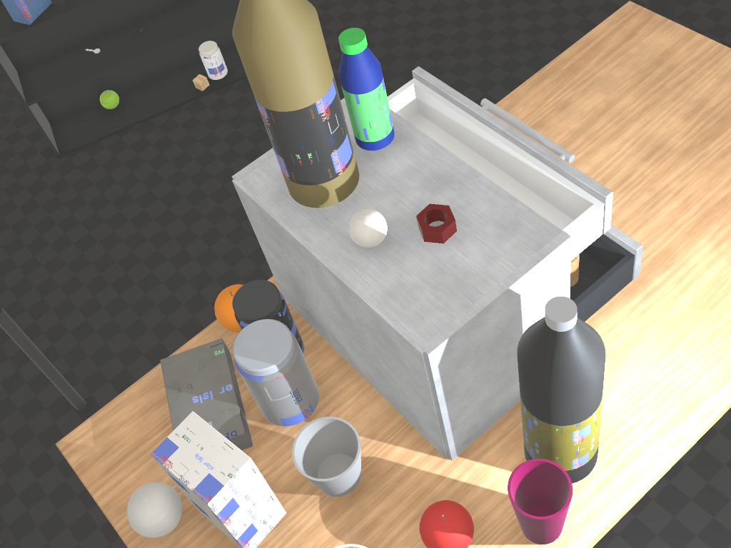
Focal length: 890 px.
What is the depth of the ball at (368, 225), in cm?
96.0
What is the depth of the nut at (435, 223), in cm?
98.9
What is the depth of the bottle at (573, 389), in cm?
90.1
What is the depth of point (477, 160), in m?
1.157
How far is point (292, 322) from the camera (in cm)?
118.2
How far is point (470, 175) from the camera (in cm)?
103.9
